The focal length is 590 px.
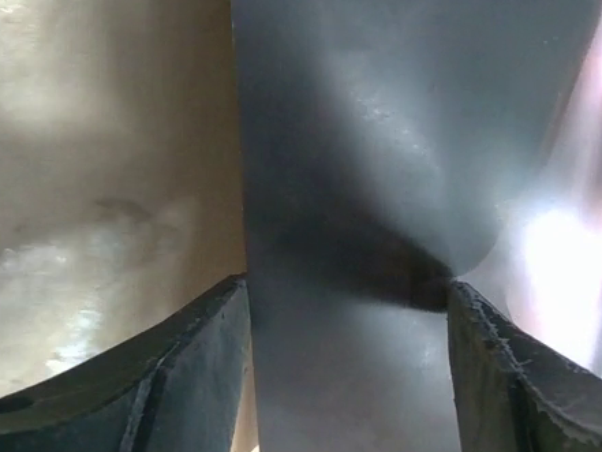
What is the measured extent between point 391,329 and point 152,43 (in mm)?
92

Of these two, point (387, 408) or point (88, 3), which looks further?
point (387, 408)

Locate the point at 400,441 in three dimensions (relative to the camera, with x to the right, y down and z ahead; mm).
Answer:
(29, 61, 166)

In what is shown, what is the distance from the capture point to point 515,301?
6.38 inches

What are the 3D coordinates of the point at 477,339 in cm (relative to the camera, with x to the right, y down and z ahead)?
(3.3, 2.1, 10.7)

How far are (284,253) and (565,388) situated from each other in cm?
7.7

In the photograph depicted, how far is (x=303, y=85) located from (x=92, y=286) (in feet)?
0.251

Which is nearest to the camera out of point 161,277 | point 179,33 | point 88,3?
point 88,3

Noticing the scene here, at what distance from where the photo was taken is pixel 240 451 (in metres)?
0.254

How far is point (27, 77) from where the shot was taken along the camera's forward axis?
0.124m

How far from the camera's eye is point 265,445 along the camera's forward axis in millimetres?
160

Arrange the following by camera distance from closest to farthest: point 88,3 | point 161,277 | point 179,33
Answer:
point 88,3 → point 179,33 → point 161,277

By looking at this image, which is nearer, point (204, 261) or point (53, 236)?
point (53, 236)

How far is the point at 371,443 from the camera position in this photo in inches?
6.49

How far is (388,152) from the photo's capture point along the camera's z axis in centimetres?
13.7

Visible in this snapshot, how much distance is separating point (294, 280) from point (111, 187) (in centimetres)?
5.0

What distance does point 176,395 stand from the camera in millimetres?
95

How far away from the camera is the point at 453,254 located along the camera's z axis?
15.0 centimetres

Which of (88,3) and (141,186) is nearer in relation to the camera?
(88,3)

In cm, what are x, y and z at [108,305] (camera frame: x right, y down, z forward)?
(-5.0, 2.1, 16.5)

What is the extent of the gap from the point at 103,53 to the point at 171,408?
0.080 m

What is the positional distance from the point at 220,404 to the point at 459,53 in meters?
0.093

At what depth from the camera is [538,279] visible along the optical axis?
16.4cm
